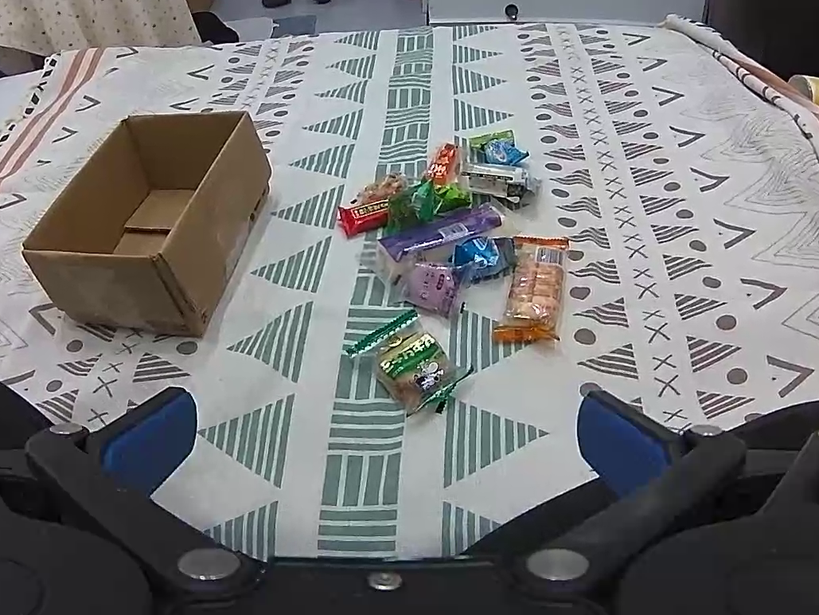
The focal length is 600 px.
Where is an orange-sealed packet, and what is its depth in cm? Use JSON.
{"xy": [534, 305], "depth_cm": 44.3}
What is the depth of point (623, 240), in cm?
51.7
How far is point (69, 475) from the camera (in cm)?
7.1
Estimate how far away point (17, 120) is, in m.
0.85
